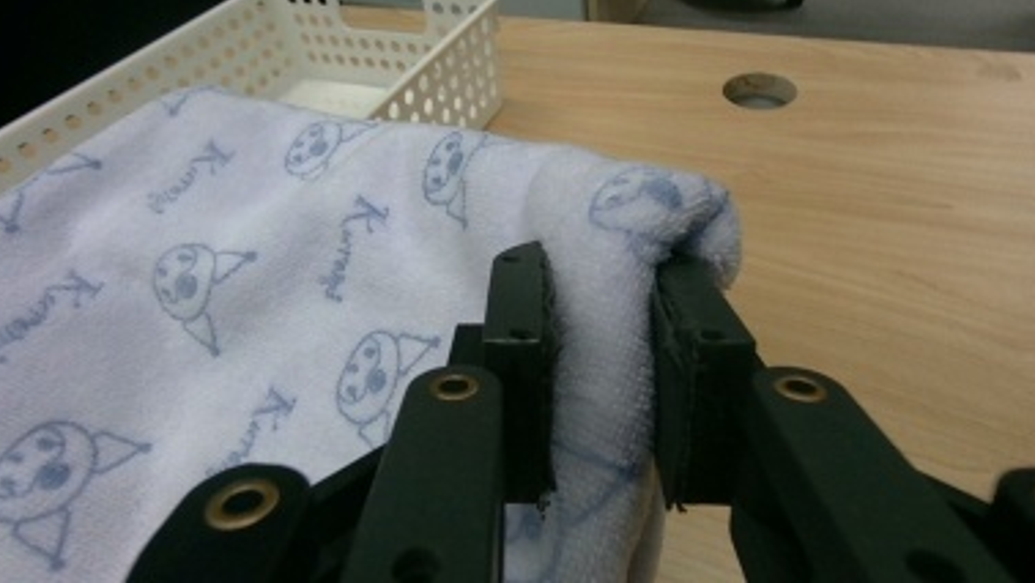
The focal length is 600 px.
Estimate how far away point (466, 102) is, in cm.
38.0
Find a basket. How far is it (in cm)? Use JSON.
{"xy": [275, 45], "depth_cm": 47.1}
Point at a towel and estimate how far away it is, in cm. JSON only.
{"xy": [223, 275], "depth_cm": 13.4}
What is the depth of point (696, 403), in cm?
7.3
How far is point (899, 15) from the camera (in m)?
1.628
